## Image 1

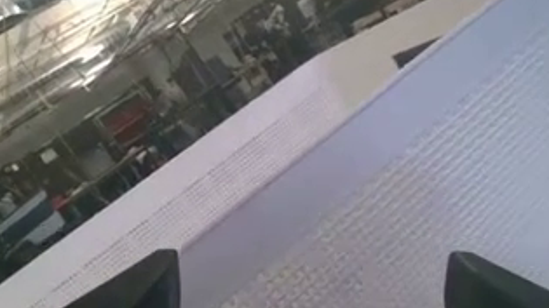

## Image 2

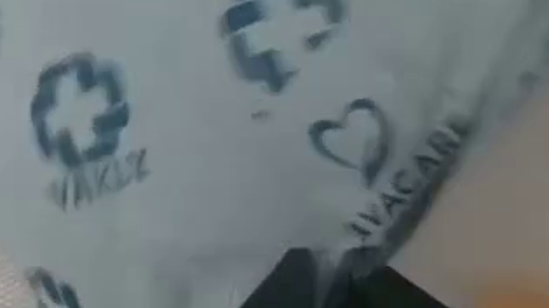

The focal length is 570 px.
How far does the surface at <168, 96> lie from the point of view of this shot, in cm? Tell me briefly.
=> Around 13cm.
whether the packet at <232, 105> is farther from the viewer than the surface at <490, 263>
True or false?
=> False
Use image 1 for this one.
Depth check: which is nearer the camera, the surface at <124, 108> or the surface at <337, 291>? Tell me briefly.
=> The surface at <337, 291> sits closer.
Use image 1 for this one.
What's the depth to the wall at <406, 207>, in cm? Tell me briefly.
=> Close to 22cm.
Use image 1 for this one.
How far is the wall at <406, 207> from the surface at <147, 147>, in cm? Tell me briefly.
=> Roughly 487cm in a straight line.
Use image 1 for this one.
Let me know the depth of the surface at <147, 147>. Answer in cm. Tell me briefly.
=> Approximately 494cm.
